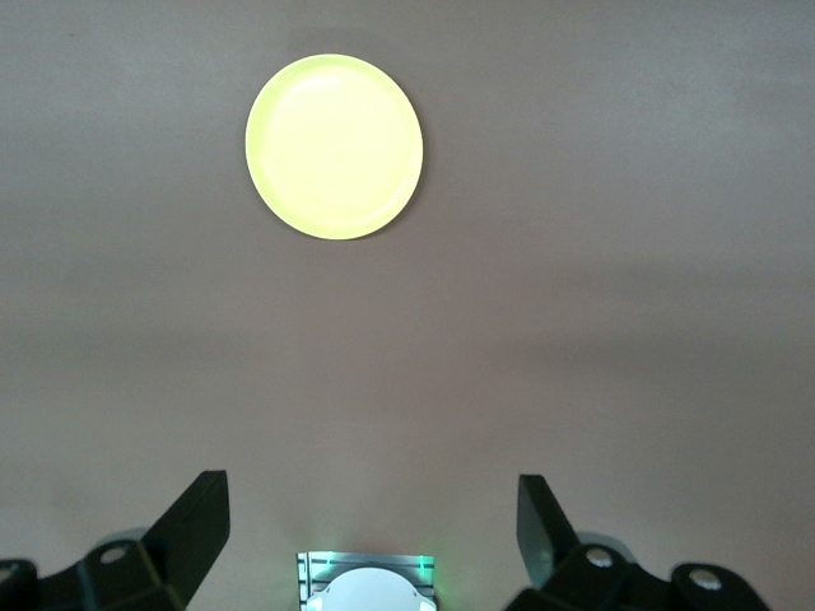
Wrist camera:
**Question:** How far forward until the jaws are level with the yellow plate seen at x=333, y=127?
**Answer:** 0.384 meters from the fingertips.

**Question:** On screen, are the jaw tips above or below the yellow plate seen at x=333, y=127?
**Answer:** In the image, the jaw tips are below the yellow plate seen at x=333, y=127.

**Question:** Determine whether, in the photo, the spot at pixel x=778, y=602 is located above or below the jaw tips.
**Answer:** In the photo, the spot at pixel x=778, y=602 is below the jaw tips.

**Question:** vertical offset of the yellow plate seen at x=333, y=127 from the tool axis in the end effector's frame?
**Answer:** Move the gripper 0.207 meters up.

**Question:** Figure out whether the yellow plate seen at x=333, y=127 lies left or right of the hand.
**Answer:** I'm going with left.

